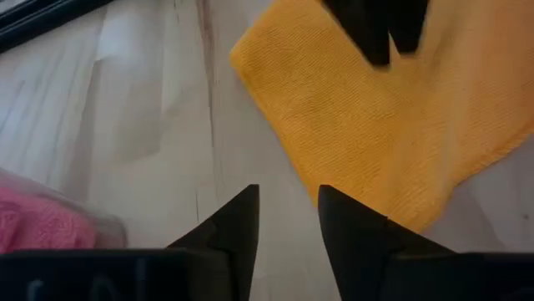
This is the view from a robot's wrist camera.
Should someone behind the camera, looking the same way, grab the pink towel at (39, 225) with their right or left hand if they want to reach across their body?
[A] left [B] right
[B]
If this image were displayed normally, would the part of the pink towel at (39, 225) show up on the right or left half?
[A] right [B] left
[B]
